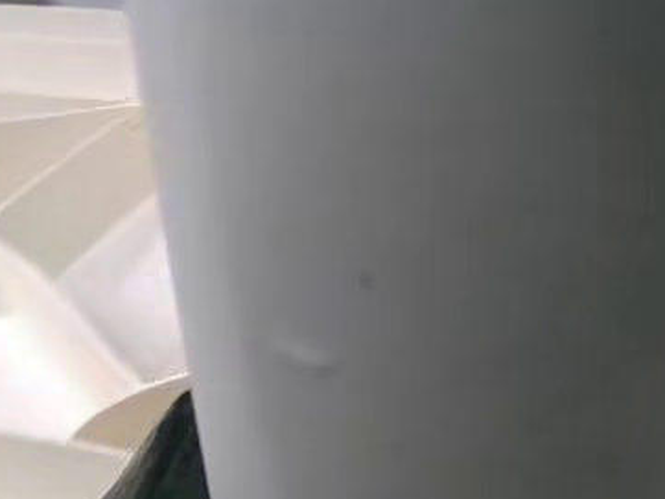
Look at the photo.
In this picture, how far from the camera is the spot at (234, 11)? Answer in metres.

0.048m

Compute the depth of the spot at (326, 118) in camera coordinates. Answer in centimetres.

4.7cm

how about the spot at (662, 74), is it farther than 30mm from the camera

yes

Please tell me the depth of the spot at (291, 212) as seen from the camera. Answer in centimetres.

5.1cm

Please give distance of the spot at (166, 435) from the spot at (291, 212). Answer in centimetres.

3.0cm

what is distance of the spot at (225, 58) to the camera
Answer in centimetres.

4.9cm

